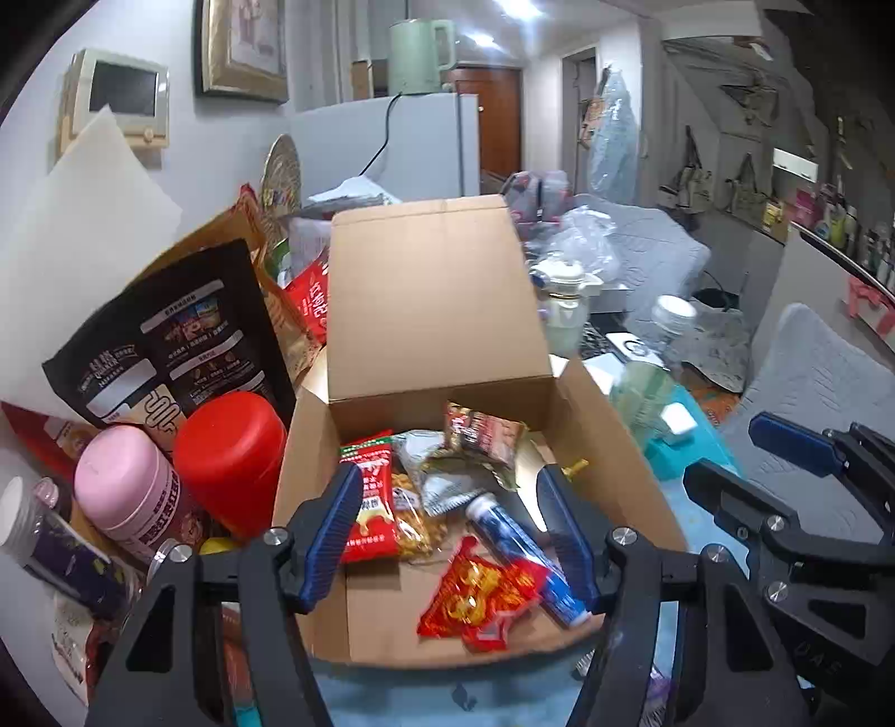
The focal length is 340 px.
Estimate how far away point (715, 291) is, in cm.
144.0
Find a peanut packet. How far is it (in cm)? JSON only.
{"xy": [484, 434], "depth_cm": 28.6}
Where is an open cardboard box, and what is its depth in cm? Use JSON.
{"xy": [437, 314], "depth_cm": 35.1}
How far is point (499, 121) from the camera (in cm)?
289.9
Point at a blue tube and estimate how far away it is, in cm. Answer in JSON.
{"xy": [523, 551], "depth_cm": 25.5}
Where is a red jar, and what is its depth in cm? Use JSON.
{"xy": [230, 456], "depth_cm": 19.7}
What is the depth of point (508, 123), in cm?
291.7
